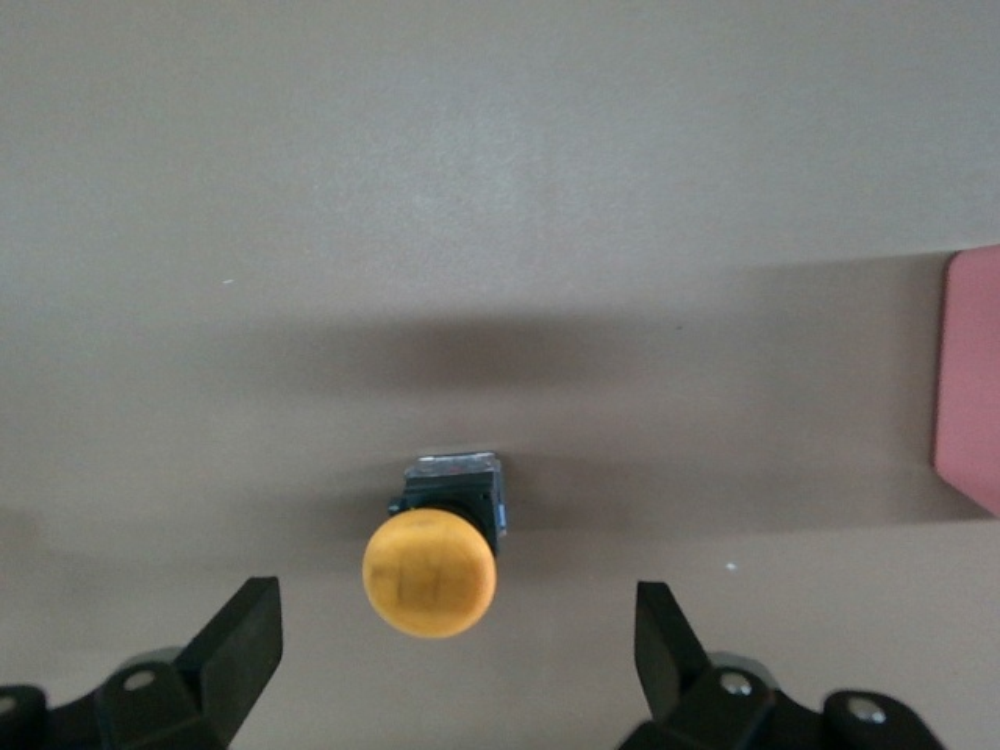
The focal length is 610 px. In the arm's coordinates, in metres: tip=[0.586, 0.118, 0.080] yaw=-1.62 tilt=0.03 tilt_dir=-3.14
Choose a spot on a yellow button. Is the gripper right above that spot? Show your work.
Yellow button: at (430, 572)
Spot straight below the gripper: (465, 588)
Offset right in the picture ≈ -0.010 m
Offset up in the picture ≈ 0.005 m
Picture right, in the arm's axes = (cos(yaw), sin(yaw)) = (cos(-1.62), sin(-1.62)) = (-0.049, -0.999)
Picture up, in the arm's axes = (-sin(yaw), cos(yaw)) = (0.999, -0.049)
Move = offset right · picture right + offset up · picture up = -0.010 · (-0.049, -0.999) + 0.005 · (0.999, -0.049) = (0.005, 0.010) m
New position = tip + move = (0.586, 0.118) + (0.005, 0.010) = (0.591, 0.128) m
Distance to move = √(0.005² + 0.010²) = 0.011 m
Lined up (within 0.02 m)? 0.011 < 0.02, so yes
